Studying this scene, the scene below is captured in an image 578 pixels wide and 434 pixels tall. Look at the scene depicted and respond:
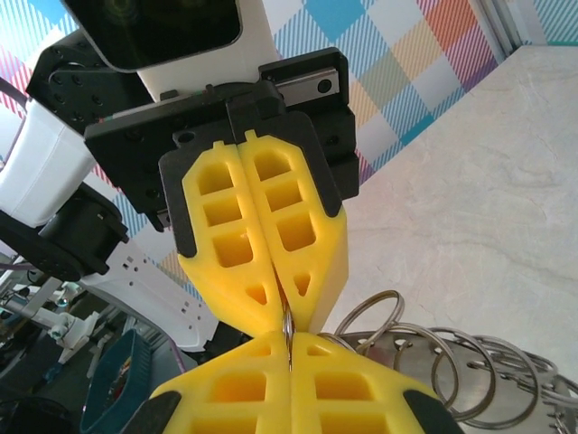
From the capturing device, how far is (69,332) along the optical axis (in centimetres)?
127.9

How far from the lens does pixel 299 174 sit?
0.109m

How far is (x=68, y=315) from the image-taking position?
1.307m

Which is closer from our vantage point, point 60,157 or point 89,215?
point 60,157

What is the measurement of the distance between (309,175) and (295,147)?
0.43 inches

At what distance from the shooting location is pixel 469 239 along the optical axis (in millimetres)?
499

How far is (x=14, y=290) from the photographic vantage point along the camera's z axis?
2.848 ft

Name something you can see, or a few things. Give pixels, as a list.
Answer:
- rings (442, 362)

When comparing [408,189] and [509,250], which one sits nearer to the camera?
[509,250]

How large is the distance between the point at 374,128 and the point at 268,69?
703mm

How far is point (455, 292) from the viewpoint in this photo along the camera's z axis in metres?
0.461

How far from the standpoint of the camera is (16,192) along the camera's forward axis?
0.323 meters

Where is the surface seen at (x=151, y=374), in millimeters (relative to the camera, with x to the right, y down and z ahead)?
(-325, 381, 859)

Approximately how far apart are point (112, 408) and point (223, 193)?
83.2cm

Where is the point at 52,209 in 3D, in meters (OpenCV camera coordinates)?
(-0.228, -0.009, 0.345)

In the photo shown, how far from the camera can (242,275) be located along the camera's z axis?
0.322 feet

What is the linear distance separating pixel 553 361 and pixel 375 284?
0.831 ft

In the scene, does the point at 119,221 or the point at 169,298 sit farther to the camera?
the point at 169,298
